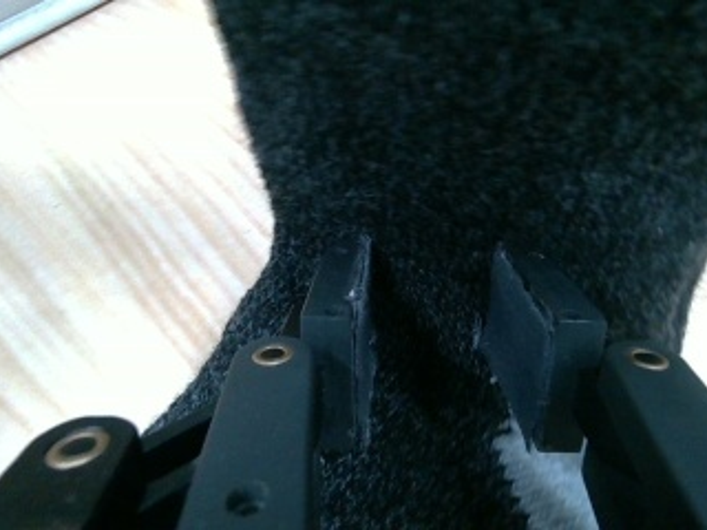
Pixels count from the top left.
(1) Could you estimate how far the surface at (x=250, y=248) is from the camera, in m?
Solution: 0.149
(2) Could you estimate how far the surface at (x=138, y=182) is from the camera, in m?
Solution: 0.167
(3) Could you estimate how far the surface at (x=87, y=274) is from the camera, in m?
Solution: 0.151
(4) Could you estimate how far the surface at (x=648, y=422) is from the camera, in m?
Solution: 0.053
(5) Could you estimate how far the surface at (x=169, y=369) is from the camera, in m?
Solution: 0.132
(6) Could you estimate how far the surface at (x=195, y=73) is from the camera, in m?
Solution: 0.193
